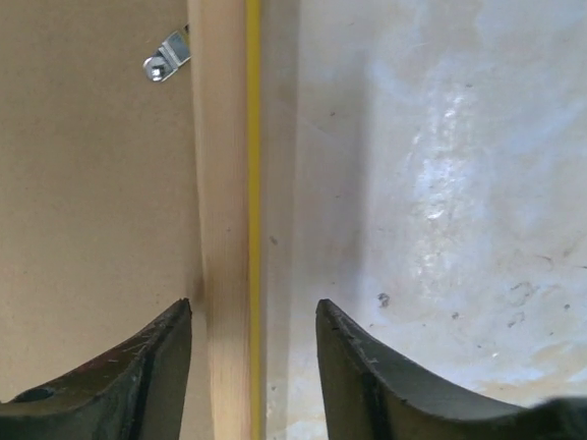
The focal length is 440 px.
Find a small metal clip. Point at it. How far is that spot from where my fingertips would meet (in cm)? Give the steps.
Where the fingertips would meet: pixel (254, 308), depth: about 14.9 cm
Small metal clip: pixel (171, 56), depth: about 12.8 cm
Forward = object depth - fingertip depth = 12.8 - 14.9 = -2.1 cm
Right of the fingertips: about -2.4 cm
Down from the fingertips: about -7.6 cm
Straight-line distance = sqrt(forward^2 + right^2 + down^2) = sqrt((-2.1)^2 + (-2.4)^2 + (-7.6)^2) = 8.2 cm
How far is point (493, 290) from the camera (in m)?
0.149
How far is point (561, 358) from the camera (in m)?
0.156
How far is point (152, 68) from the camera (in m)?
0.130
